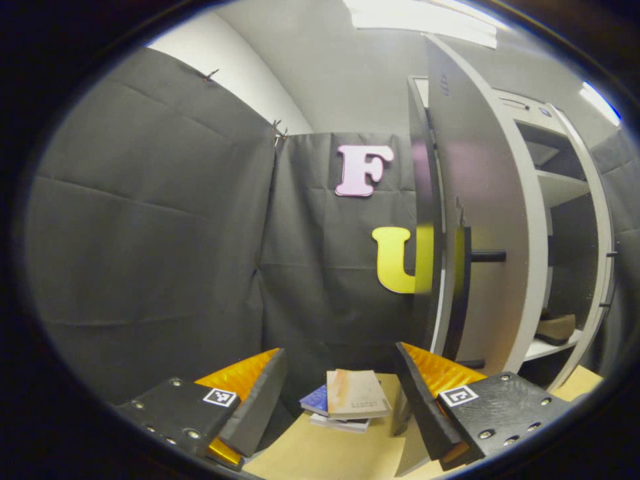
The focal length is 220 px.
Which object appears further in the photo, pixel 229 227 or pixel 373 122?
pixel 373 122

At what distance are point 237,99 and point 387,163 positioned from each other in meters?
0.875

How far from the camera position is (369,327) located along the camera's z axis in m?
0.879

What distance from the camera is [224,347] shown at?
2.445 feet

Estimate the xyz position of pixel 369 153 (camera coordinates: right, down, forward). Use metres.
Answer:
(0.255, -0.523, 1.024)

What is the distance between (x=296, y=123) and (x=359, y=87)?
822 millimetres

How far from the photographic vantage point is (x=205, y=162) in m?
0.710

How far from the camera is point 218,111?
2.332 ft

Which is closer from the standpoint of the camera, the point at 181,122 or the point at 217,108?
the point at 181,122

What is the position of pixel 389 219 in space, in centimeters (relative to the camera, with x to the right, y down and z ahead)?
(32.1, -11.2, 94.4)

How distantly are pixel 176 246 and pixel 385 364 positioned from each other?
1071mm

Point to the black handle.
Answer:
[461, 293]

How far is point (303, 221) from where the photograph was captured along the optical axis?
1.005 metres

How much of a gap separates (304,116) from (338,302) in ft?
7.987

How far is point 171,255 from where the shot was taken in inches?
24.04

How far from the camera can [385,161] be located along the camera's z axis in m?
0.994

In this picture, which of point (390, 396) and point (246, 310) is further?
point (246, 310)

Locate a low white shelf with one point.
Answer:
[545, 349]

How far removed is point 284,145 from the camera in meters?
1.095
